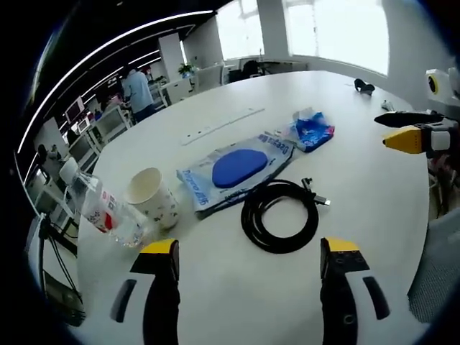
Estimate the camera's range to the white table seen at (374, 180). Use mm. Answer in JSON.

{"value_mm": 218}

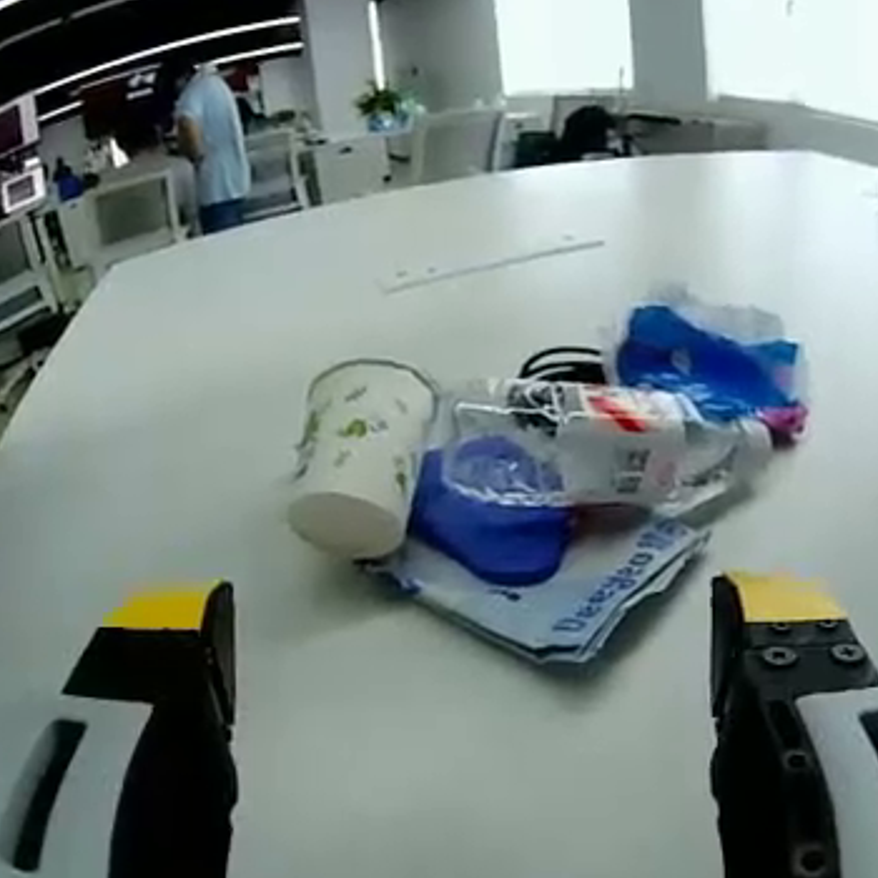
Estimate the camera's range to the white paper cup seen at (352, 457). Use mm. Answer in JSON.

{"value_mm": 225}

